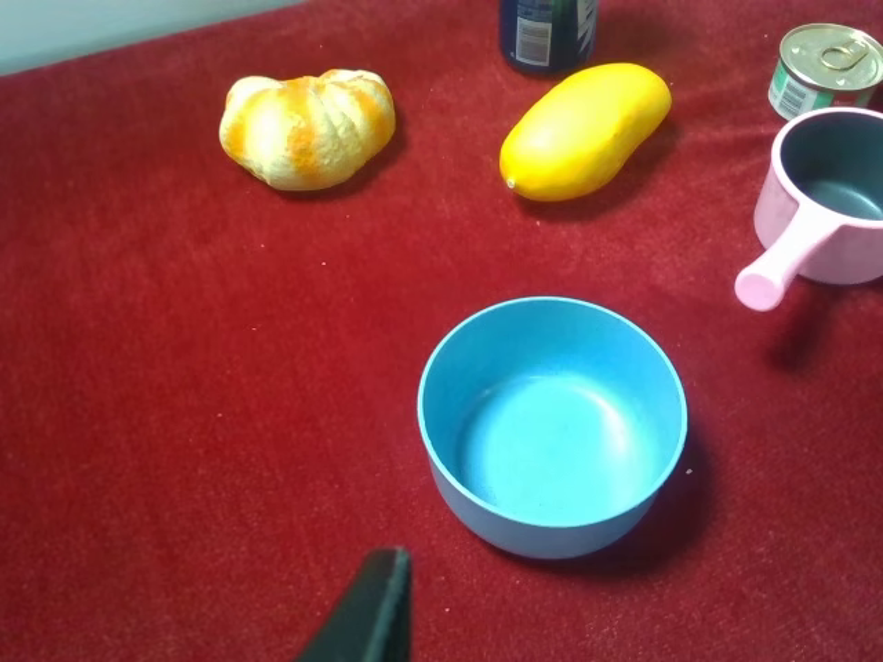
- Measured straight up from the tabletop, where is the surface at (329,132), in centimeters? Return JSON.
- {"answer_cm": 3.8}
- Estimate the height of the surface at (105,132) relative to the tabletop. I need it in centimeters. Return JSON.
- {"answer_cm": 0.0}
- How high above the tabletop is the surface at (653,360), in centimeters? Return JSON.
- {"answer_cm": 4.9}
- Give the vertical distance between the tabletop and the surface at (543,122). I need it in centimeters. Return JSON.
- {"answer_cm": 5.0}
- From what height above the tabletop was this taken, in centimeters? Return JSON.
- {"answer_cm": 35.2}
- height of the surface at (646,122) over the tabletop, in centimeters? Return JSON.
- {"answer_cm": 3.2}
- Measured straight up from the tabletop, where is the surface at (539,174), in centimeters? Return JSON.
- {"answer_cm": 3.5}
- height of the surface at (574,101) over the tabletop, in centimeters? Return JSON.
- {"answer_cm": 5.3}
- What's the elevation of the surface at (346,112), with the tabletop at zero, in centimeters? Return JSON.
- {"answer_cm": 3.8}
